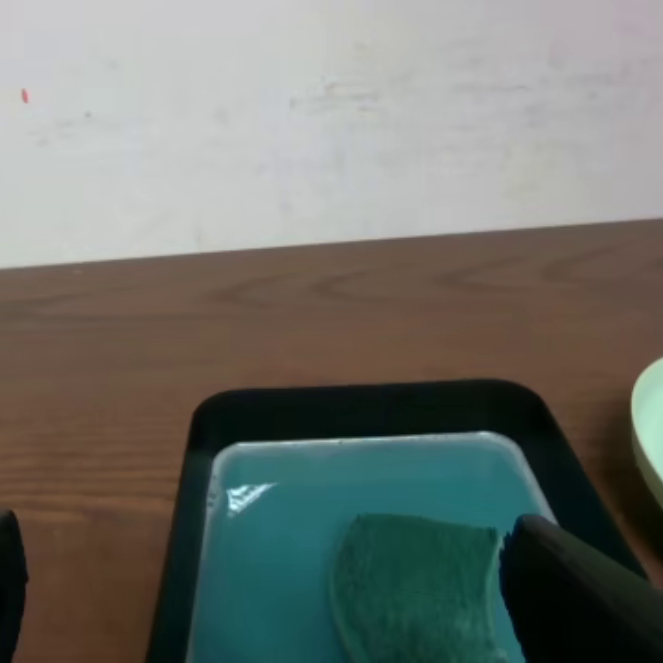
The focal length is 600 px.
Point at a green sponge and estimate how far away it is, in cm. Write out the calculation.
Position in the image: (417, 562)
Opposite edges: (330, 588), (488, 588)
Span in the image = 488 - 330 = 158 px
Actual span: about 6.3 cm
Depth = focal length * actual span / span in the image = 600 * 6.3 / 158 = 23.9 cm
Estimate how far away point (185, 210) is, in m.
0.591
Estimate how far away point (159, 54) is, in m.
0.521
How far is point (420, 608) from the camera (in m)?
0.232
